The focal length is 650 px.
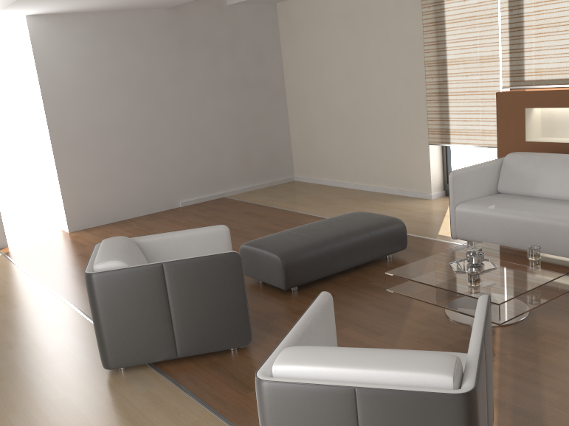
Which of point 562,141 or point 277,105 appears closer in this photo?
point 562,141

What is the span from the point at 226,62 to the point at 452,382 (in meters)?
7.40

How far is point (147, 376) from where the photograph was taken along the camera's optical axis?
152 inches

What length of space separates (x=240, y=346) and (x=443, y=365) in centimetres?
206

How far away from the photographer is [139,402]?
354cm

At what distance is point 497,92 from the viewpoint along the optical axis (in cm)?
642

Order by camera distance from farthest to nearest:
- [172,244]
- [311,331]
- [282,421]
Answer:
[172,244]
[311,331]
[282,421]

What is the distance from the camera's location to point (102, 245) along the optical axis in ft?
13.7

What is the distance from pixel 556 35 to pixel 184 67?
457cm

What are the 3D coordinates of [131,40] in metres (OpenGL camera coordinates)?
(-1.86, 2.11, -8.09)

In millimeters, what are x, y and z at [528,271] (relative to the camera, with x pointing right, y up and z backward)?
(1507, -362, -4016)

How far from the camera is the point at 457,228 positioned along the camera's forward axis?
5624 millimetres

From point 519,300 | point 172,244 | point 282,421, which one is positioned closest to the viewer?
point 282,421

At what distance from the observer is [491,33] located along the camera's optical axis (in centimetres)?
644

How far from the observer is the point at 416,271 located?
13.9 ft

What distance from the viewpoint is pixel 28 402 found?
12.1 feet

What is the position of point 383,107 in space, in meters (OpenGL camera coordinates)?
(1.19, 1.27, -7.91)

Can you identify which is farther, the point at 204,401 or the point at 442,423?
the point at 204,401

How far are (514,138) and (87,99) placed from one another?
4857 millimetres

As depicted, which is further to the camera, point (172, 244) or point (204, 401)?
point (172, 244)

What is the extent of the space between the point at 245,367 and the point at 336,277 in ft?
5.24

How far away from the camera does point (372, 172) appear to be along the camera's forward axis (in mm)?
8316

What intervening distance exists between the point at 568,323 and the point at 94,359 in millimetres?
2958
